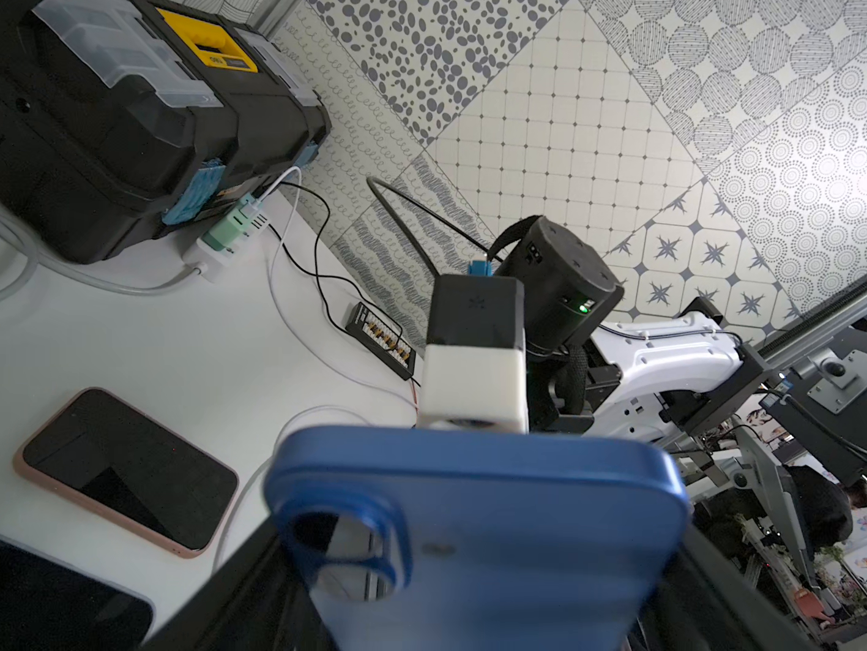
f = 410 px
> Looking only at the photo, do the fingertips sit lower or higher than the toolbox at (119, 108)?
lower
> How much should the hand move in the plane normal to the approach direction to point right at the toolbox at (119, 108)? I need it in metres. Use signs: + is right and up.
-0.294, 0.049
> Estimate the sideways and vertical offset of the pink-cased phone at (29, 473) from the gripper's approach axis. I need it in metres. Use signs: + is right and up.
-0.309, -0.157
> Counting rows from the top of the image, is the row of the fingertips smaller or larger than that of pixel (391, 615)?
smaller
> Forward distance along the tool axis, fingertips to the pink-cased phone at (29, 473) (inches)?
5.3
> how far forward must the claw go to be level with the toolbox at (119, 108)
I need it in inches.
11.9
